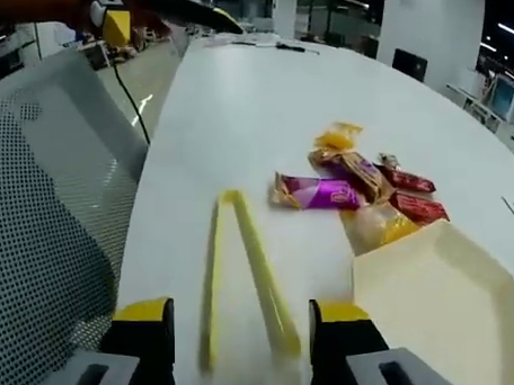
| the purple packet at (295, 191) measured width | 2.5 cm. |
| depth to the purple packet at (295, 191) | 19.9 cm. |
